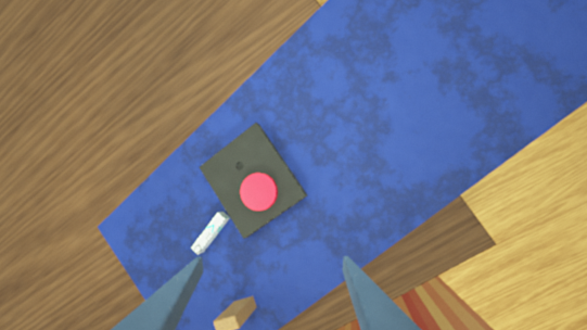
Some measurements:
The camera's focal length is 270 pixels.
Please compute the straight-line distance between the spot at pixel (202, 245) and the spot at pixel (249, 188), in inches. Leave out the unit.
3.4
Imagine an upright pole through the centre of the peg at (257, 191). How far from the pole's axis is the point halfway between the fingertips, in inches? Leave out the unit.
2.6
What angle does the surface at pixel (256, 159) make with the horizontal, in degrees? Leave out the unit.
0
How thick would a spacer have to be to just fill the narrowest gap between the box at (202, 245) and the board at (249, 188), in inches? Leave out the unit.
0.2
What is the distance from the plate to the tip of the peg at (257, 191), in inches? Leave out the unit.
0.3
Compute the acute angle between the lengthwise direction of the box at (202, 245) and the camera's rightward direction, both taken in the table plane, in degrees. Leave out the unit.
51
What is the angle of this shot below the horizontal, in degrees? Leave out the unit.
77
